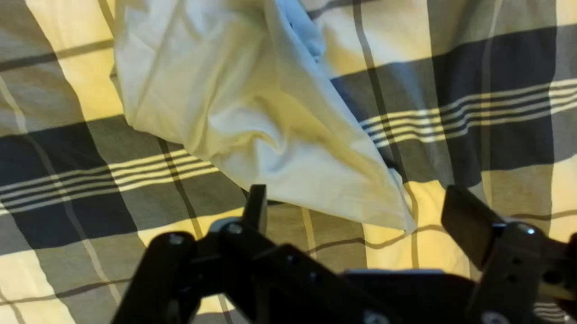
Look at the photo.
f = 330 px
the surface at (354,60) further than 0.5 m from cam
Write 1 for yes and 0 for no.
0
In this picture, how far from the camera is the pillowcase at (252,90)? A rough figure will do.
I'd estimate 0.35 m.
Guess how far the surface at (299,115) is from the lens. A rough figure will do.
The depth is 0.37 m.
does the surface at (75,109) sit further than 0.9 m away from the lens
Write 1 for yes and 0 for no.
0
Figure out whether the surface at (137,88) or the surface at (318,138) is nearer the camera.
The surface at (137,88) sits closer.
